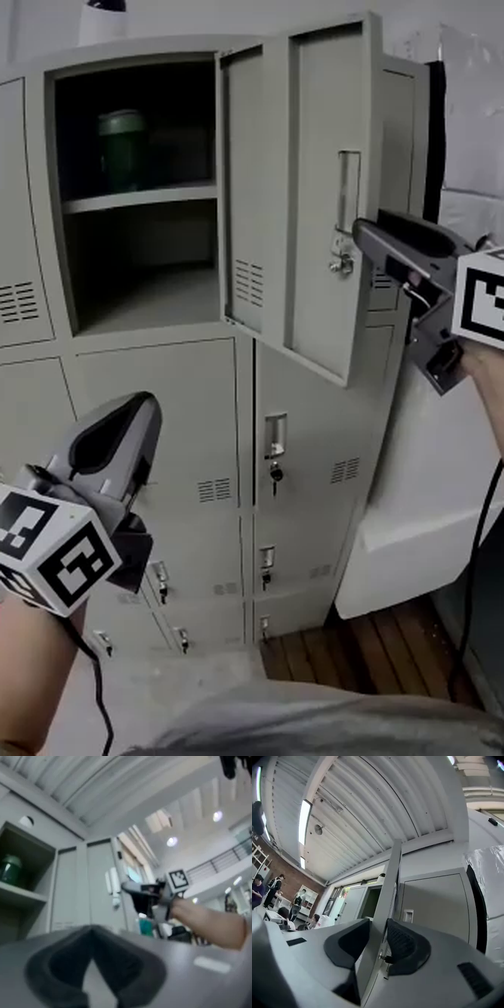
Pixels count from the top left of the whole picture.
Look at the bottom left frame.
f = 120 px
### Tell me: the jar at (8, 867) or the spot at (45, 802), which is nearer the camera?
The jar at (8, 867).

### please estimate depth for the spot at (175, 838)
5.844 m.

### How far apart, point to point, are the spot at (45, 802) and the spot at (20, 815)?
0.325 m.

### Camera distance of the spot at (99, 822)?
1.446 m.

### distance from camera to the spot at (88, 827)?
1.516 m.

